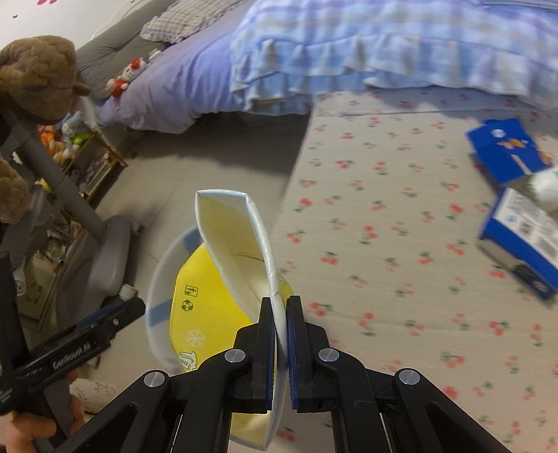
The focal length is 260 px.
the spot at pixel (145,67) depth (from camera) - 90.9 cm
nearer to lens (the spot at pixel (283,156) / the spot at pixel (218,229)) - The spot at pixel (218,229)
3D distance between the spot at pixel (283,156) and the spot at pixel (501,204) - 69.5 cm
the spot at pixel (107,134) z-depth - 127.8 cm
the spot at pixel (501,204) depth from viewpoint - 15.8 cm
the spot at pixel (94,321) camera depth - 15.2 cm
